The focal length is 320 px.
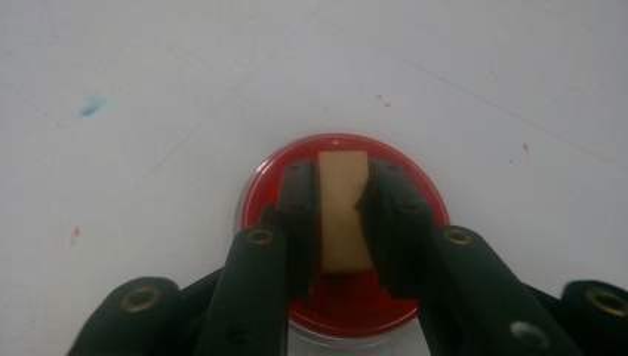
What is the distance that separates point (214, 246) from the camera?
12.3 centimetres

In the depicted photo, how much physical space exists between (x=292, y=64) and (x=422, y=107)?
0.233 feet

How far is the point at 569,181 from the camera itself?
15.0 centimetres

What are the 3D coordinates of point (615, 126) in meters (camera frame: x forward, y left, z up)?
(0.168, -0.159, 0.027)

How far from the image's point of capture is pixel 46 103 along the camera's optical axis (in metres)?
0.146

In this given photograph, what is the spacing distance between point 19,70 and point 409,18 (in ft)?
0.682

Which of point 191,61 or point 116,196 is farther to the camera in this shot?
point 191,61

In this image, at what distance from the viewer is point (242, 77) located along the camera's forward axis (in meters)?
0.162

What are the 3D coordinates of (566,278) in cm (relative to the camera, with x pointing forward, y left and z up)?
(12.9, -10.2, -4.1)

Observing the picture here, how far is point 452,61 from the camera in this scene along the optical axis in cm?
18.0

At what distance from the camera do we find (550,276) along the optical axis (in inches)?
5.07

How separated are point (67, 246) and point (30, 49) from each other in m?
0.110

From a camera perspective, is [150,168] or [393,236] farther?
[150,168]

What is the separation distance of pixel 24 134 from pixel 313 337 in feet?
0.484

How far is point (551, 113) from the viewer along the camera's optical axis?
169 mm

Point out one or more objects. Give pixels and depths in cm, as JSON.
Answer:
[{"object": "tan wooden stamp block", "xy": [342, 212], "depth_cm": 9.1}]

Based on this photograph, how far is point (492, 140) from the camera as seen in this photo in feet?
0.517

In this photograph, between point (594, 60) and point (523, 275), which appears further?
point (594, 60)
